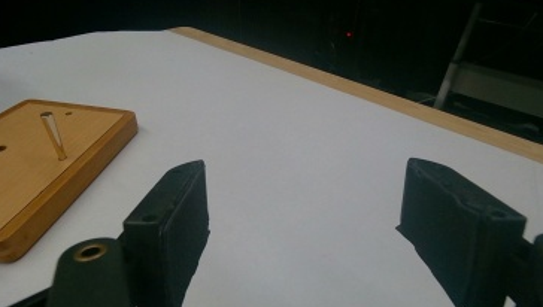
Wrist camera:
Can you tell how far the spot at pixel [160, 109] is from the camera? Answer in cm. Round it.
Around 38 centimetres.
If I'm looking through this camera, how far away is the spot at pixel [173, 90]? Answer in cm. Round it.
Around 42 centimetres.
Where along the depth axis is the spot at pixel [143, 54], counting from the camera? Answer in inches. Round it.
Around 21 inches.
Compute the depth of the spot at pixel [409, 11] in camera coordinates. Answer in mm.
Around 1697 millimetres.
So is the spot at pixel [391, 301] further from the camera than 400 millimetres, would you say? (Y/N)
N.
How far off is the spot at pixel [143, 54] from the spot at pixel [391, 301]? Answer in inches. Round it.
Around 19 inches.
